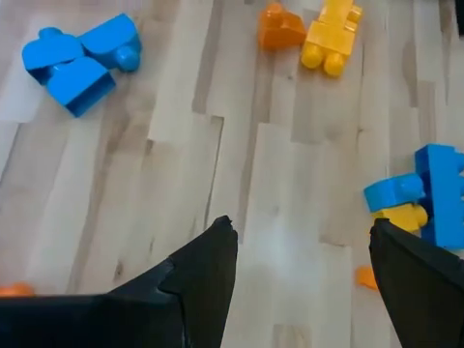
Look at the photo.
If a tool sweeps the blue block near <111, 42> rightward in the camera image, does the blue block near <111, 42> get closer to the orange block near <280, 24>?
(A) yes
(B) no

A

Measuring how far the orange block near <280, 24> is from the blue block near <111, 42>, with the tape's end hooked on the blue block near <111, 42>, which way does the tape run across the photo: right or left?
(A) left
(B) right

B

